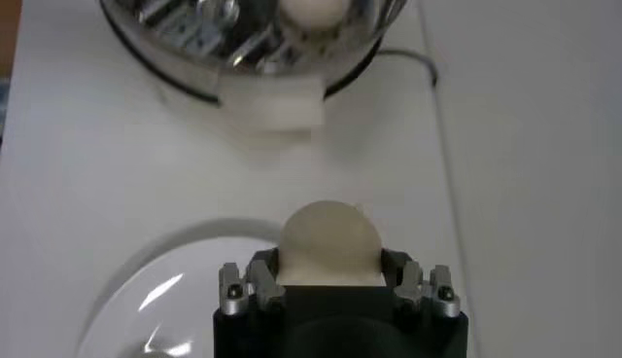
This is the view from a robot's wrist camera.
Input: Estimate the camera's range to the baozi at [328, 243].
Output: Judging by eye, the baozi at [328, 243] is 0.216 m from the camera.
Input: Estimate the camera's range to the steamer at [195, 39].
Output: Judging by eye, the steamer at [195, 39] is 0.306 m from the camera.
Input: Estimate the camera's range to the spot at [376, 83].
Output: Judging by eye, the spot at [376, 83] is 0.498 m from the camera.
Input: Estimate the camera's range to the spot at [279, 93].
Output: Judging by eye, the spot at [279, 93] is 0.243 m from the camera.
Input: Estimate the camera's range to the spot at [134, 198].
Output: Judging by eye, the spot at [134, 198] is 0.397 m from the camera.
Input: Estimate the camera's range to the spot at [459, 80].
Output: Judging by eye, the spot at [459, 80] is 0.467 m from the camera.
